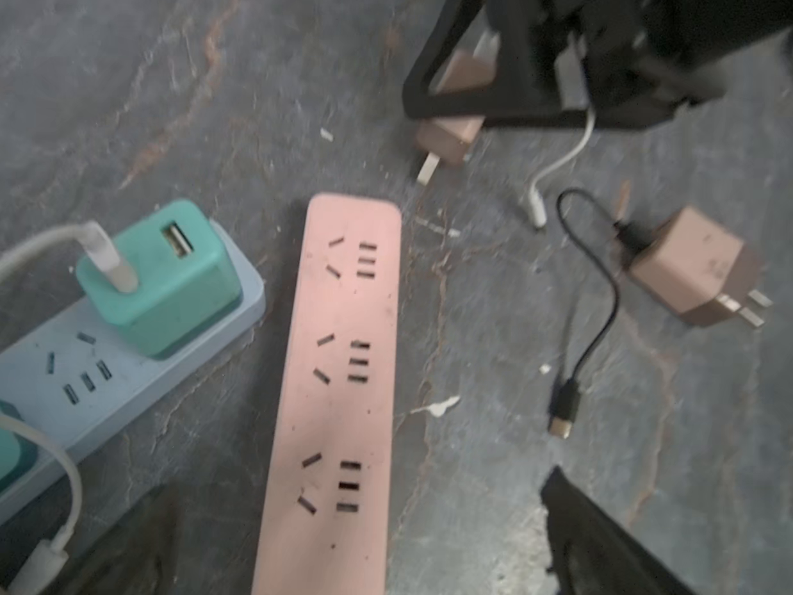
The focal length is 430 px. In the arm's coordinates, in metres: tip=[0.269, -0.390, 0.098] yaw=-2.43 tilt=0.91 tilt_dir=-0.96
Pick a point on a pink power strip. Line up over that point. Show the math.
Pink power strip: pixel (319, 577)
Going straight down, the gripper lands at: (335, 490)
Gap right in the image ≈ -0.005 m
Gap up in the image ≈ -0.024 m
Image right, in the arm's axes = (cos(yaw), sin(yaw)) = (cos(-2.43), sin(-2.43)) = (-0.757, -0.653)
Image up, in the arm's axes = (-sin(yaw), cos(yaw)) = (0.653, -0.757)
Move = gap right × image right + gap up × image up = -0.005 × (-0.757, -0.653) + (-0.024) × (0.653, -0.757) = (-0.012, 0.021) m
New position = tip + move = (0.269, -0.390) + (-0.012, 0.021) = (0.257, -0.369) m
Length of the move = √((-0.012)² + 0.021²) = 0.024 m
Lined up before moving (within 0.02 m)? 0.024 ≥ 0.02, so no
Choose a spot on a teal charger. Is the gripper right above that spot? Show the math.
Teal charger: pixel (186, 294)
Going straight down, the gripper lands at: (335, 490)
Gap right in the image ≈ -0.052 m
Gap up in the image ≈ 0.053 m
Image right, in the arm's axes = (cos(yaw), sin(yaw)) = (cos(-2.43), sin(-2.43)) = (-0.757, -0.653)
Image up, in the arm's axes = (-sin(yaw), cos(yaw)) = (0.653, -0.757)
Move = gap right × image right + gap up × image up = -0.052 × (-0.757, -0.653) + 0.053 × (0.653, -0.757) = (0.074, -0.006) m
New position = tip + move = (0.269, -0.390) + (0.074, -0.006) = (0.343, -0.396) m
Length of the move = √(0.074² + (-0.006)²) = 0.074 m
Lined up (within 0.02 m)? 0.074 ≥ 0.02, so no
